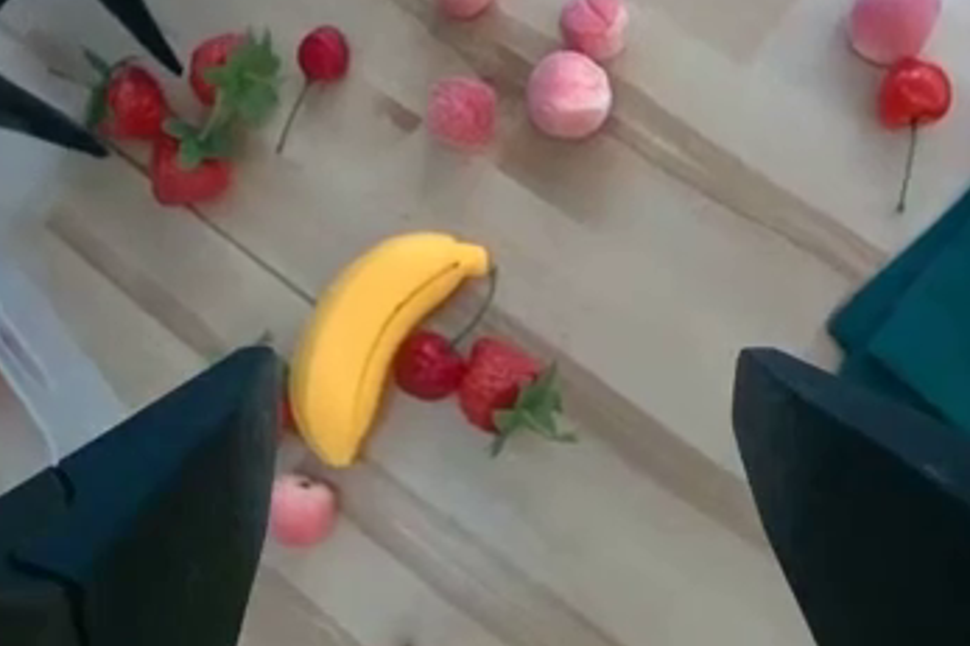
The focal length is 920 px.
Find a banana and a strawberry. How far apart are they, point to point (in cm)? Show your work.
Banana: at (415, 267), depth ≈ 33.4 cm
Strawberry: at (429, 362), depth ≈ 33.3 cm
Gap in the image plane ≈ 3.5 cm
Depth gap = 33.4 - 33.3 = 0.1 cm
Straight-line distance = sqrt(gap in the image plane^2 + depth gap^2) = sqrt(3.5^2 + 0.1^2) = 3.5 cm
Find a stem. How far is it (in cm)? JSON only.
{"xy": [471, 323], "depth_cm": 35.4}
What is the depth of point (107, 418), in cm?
36.7
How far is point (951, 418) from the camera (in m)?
0.311
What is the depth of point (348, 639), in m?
0.336
